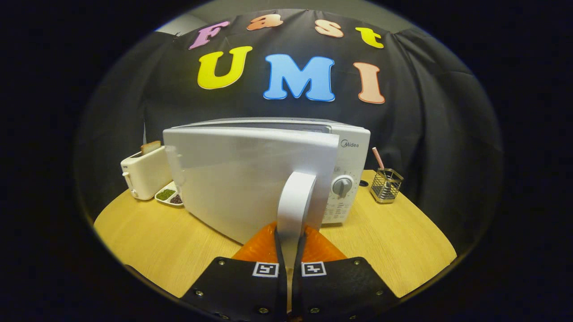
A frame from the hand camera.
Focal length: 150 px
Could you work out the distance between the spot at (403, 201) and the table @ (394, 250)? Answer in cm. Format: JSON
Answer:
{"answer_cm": 24.4}
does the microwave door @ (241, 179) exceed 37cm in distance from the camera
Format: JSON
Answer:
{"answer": false}
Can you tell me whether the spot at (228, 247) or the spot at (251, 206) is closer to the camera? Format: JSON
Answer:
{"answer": "spot at (251, 206)"}
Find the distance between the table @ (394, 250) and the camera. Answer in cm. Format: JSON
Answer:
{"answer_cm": 20.5}
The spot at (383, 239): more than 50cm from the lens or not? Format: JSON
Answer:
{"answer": false}
